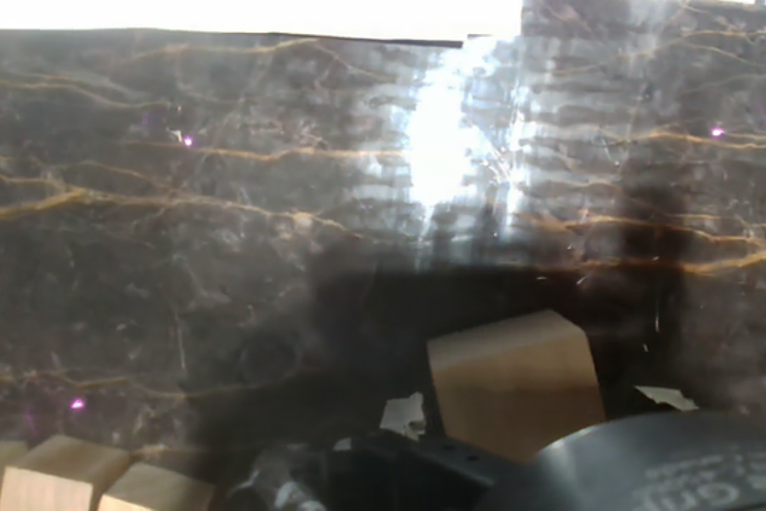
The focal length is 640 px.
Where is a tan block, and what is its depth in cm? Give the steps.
Location: (153, 488)
Edge pixels: (113, 486), (211, 486)
Size in pixels = 211 - 113 = 98 px
Real size ≈ 3.4 cm
Depth = focal length · real size / size in pixels = 640 · 3.4 / 98 = 22.2 cm
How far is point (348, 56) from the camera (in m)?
0.23
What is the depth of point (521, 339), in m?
0.19
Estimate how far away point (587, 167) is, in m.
0.24
